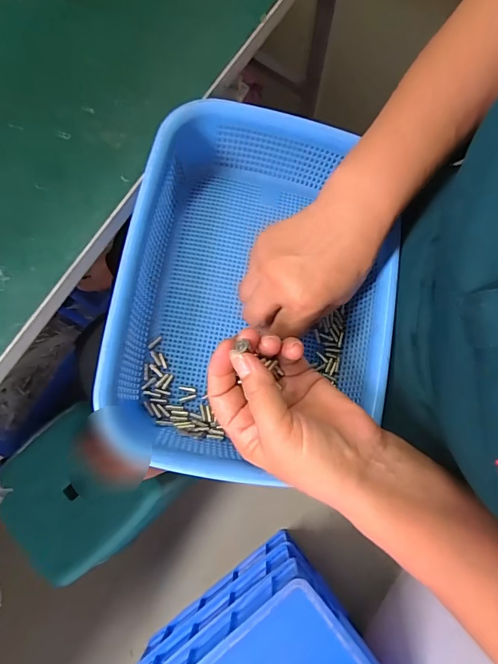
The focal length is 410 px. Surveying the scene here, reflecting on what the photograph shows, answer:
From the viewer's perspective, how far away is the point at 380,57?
1456 mm

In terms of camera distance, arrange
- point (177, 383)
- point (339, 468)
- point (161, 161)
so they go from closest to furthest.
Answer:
point (339, 468) → point (161, 161) → point (177, 383)

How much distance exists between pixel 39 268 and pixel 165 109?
0.528 feet

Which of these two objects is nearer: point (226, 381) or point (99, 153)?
point (226, 381)

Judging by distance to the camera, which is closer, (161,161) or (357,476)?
(357,476)

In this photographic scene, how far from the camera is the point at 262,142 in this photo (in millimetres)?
359

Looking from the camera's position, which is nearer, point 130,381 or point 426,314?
point 426,314

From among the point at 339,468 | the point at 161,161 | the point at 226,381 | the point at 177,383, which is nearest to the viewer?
the point at 339,468

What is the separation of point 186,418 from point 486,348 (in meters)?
0.244

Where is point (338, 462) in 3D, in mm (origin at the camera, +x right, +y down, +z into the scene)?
(54, 78, 243)

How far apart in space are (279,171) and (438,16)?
4.968 ft

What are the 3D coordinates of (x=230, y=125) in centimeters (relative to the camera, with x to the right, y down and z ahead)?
(-1.4, -17.5, 34.3)

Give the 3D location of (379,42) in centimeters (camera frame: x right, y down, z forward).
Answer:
(46.7, -103.1, 141.0)

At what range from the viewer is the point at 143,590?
1.094m

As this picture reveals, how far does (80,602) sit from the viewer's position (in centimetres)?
102.6

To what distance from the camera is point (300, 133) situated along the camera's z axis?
0.346 metres

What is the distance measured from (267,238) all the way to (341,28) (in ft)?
4.654

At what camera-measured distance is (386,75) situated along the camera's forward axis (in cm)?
152.0

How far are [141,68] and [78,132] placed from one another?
3.00 inches

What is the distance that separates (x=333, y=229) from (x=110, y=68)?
230 mm

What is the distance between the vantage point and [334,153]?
1.166 feet

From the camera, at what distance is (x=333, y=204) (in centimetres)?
29.4

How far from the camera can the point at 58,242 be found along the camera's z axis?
1.049ft
